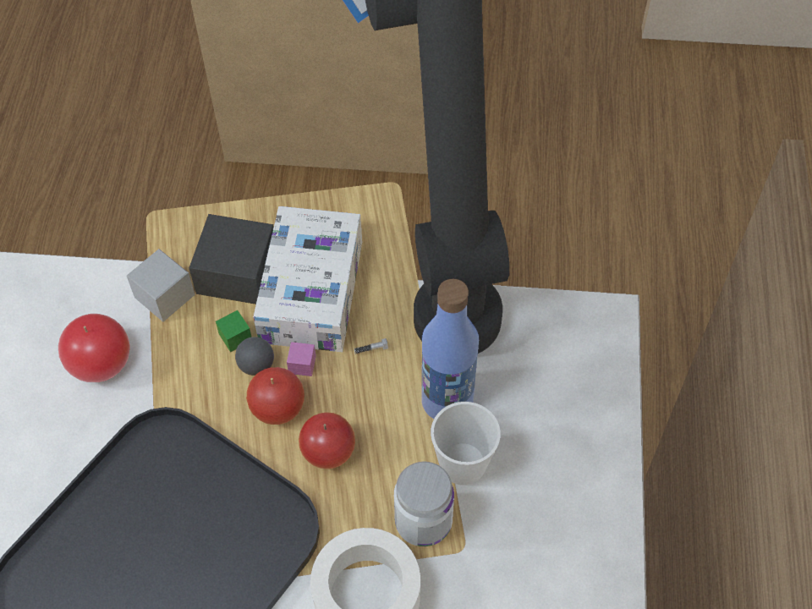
the jar located at column 424, row 503 z distance from camera - 3.9ft
Euclidean the box located at column 309, row 278–the bolt located at column 372, row 347 - 0.4ft
the bolt located at column 372, row 347 distance from lens - 4.6ft
est. distance point column 558, row 4 to point column 13, row 515 - 6.0ft
depth of the box located at column 309, row 278 - 4.5ft
more distant: the ball located at column 254, row 355 or point column 516, row 277 - point column 516, row 277
farther from lens, point column 558, row 4 or point column 273, row 238 - point column 558, row 4
